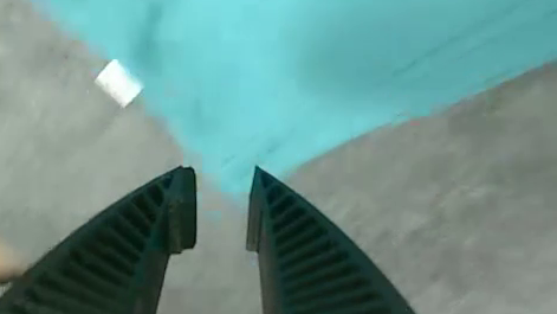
Measured across, the small tag comes to 1.5 centimetres.
